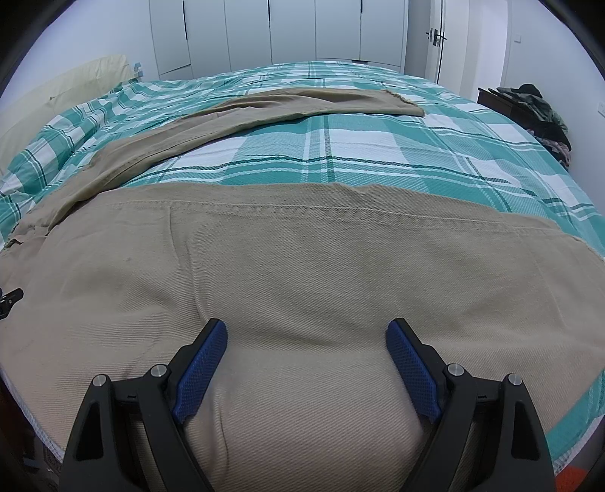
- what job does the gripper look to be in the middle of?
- It looks to be handling or folding a piece of clothing laid out flat.
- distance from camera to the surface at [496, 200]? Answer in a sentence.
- That's 16.0 centimeters.
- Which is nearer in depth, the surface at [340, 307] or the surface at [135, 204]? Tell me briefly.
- the surface at [340, 307]
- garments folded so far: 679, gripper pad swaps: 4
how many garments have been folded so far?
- 679 garments
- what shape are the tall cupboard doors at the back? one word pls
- Rectangular
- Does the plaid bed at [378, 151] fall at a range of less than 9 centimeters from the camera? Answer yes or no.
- No.
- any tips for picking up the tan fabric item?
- Pinch it by an edge or seam and lift slowly so it doesn't bunch up.
